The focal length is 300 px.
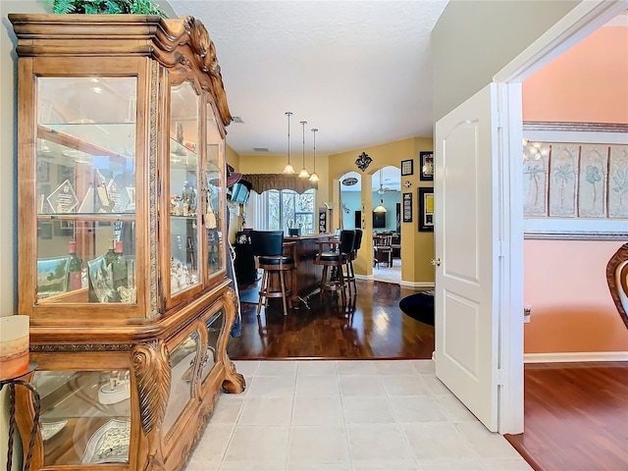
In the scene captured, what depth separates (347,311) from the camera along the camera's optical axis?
13.8 ft

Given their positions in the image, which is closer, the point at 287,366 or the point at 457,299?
the point at 457,299

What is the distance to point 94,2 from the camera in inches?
47.3

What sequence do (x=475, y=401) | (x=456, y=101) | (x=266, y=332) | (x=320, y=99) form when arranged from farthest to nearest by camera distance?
(x=320, y=99)
(x=266, y=332)
(x=456, y=101)
(x=475, y=401)

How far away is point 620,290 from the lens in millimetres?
1410

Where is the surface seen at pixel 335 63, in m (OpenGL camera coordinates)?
(0.22, 1.81, -3.13)

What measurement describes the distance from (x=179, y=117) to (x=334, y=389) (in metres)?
2.02

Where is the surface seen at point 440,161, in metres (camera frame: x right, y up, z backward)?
(0.98, 0.57, -2.31)

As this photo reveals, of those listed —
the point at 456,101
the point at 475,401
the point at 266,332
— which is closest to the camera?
the point at 475,401

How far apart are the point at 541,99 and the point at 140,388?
3.43 meters

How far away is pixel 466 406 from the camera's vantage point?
1.93 meters

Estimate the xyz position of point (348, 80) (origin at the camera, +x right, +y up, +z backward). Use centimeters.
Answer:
(41, 183, -353)

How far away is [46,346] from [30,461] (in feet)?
1.47

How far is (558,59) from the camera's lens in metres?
2.51

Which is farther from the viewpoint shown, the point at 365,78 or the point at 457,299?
the point at 365,78

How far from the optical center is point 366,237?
22.3ft

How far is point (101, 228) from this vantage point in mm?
1249

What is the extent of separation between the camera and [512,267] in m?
1.69

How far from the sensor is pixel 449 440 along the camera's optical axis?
5.43 ft

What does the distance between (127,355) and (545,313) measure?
3.11m

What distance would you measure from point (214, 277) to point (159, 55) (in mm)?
1151

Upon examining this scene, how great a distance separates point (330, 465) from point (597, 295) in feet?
8.86

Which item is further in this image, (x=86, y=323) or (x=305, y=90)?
(x=305, y=90)
